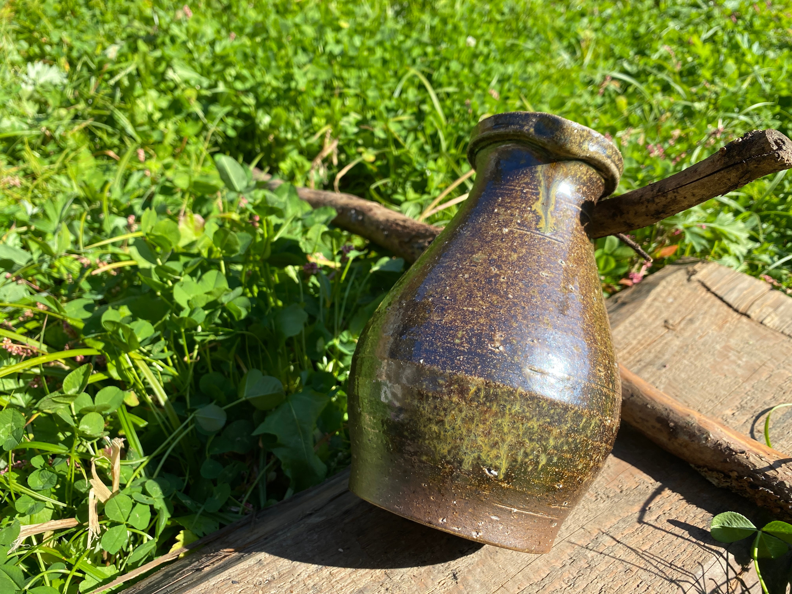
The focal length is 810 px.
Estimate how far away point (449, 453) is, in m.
0.300
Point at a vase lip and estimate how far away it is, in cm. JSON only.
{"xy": [551, 140], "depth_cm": 33.4}
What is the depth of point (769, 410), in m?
0.406
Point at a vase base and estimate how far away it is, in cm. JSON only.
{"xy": [463, 508], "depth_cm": 30.1}
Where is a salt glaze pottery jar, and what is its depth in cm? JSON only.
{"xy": [494, 349], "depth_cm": 30.0}
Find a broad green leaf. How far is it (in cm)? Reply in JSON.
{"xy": [297, 437], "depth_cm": 39.0}
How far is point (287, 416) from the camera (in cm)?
39.2
